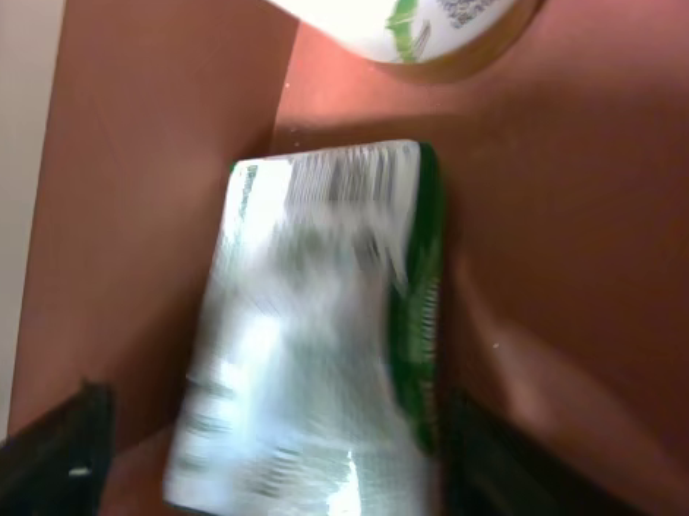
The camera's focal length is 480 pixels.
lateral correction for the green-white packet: Right.
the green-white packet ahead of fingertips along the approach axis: 0.4 inches.
